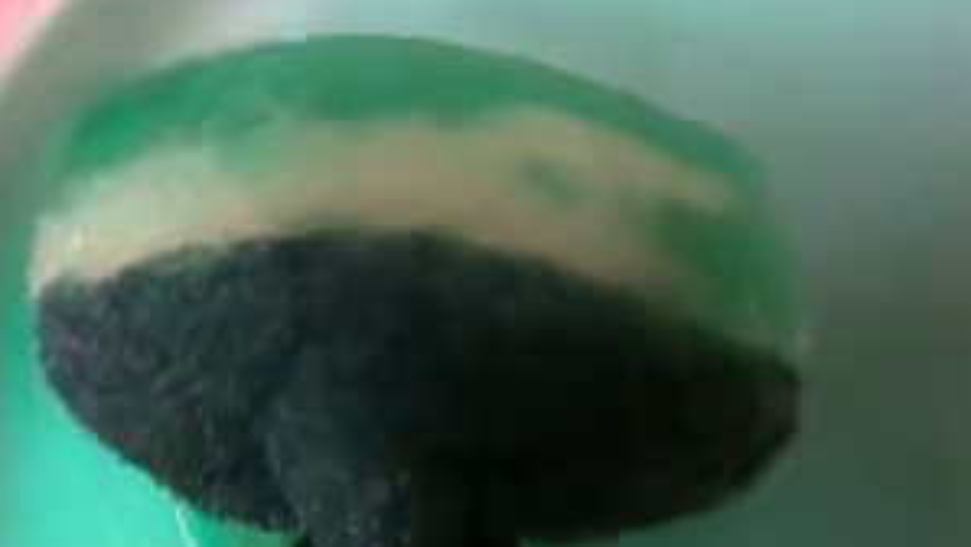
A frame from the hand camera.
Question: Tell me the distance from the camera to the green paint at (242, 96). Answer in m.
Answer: 0.087 m.

